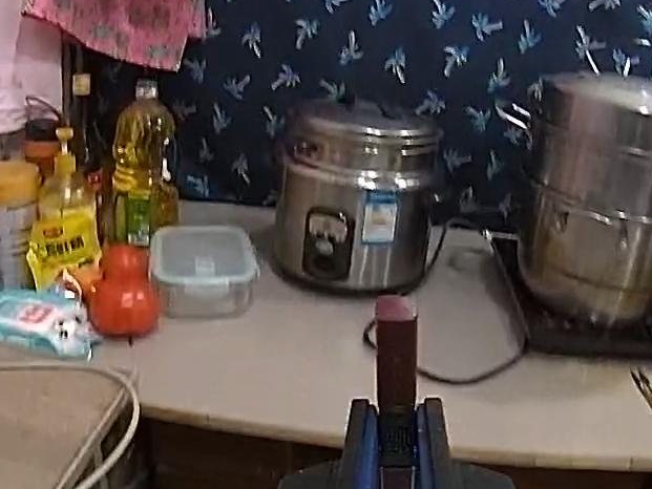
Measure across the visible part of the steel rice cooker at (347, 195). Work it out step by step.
Physical size ≈ 22.6 cm
Endpoints: (281, 190), (434, 202)
Size in the image = sqrt((434 - 281)^2 + (202 - 190)^2) = 153 px
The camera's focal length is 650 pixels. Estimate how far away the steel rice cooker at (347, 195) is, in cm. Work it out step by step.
Depth = focal length * physical size / size in the image = 650 * 22.6 / 153 = 96.0 cm
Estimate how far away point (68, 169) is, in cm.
80.7
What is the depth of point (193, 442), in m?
0.83
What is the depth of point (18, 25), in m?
0.88
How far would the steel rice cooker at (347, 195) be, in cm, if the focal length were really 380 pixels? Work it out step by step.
Depth = focal length * physical size / size in the image = 380 * 22.6 / 153 = 56.1 cm
